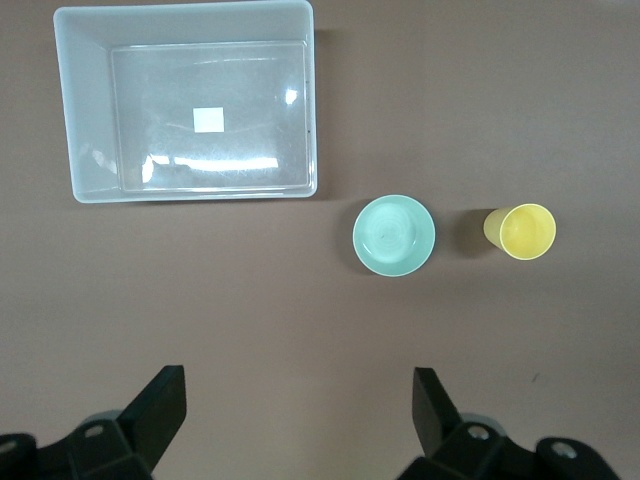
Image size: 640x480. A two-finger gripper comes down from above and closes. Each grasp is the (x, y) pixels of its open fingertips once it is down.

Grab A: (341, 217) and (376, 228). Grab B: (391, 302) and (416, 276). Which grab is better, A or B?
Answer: A

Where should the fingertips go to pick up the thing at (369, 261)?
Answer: [[403, 215], [417, 195]]

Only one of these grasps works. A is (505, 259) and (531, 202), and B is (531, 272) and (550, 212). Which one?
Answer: A

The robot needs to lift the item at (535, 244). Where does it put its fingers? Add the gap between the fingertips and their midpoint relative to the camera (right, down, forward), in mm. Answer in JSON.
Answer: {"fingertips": [[502, 257], [518, 198]], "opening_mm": 90, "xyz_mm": [278, -24, 574]}

